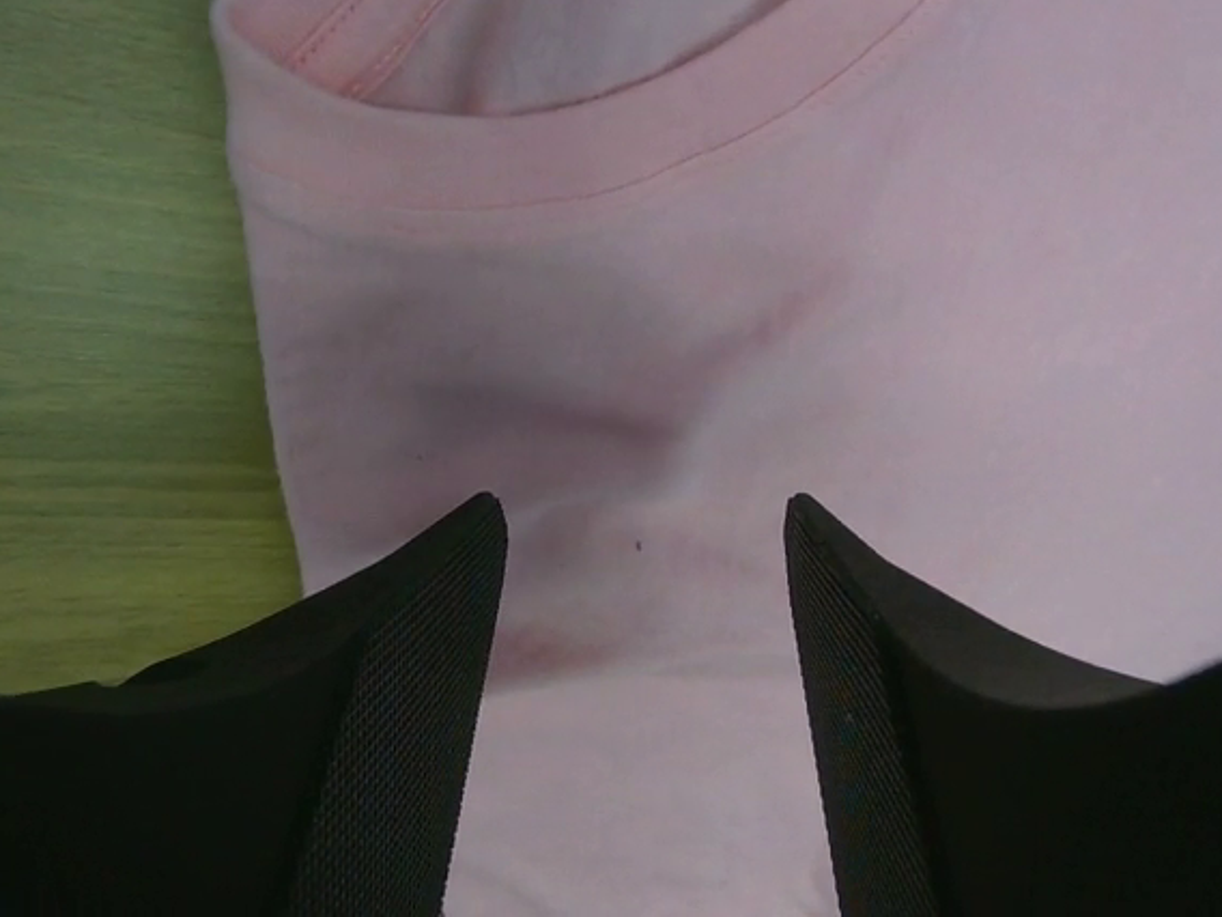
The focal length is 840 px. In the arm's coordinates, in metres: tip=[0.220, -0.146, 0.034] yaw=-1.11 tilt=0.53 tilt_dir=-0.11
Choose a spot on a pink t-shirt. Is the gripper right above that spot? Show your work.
Pink t-shirt: pixel (919, 205)
Where the gripper would land: (610, 443)
Offset right in the image ≈ 0.065 m
Offset up in the image ≈ 0.044 m
Image right, in the arm's axes = (cos(yaw), sin(yaw)) = (cos(-1.11), sin(-1.11)) = (0.445, -0.896)
Image up, in the arm's axes = (-sin(yaw), cos(yaw)) = (0.896, 0.445)
Move = offset right * image right + offset up * image up = 0.065 * (0.445, -0.896) + 0.044 * (0.896, 0.445) = (0.068, -0.039) m
Target = tip + move = (0.220, -0.146) + (0.068, -0.039) = (0.288, -0.185) m
Distance to move = sqrt(0.068^2 + (-0.039)^2) = 0.078 m
Lined up (within 0.02 m)? 0.078 >= 0.02, so no
